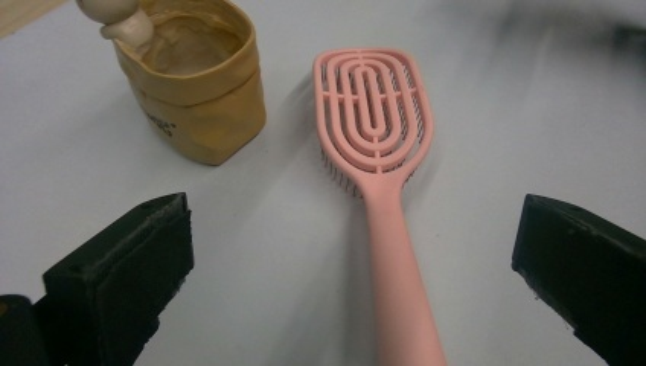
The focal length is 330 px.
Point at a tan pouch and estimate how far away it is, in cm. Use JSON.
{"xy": [194, 77], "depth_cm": 15.7}
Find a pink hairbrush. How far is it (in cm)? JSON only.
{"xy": [374, 109], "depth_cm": 21.4}
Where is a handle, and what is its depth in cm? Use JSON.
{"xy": [409, 346], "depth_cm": 14.1}
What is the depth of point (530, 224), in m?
0.08
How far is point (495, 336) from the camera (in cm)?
18.3
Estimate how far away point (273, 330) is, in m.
0.17
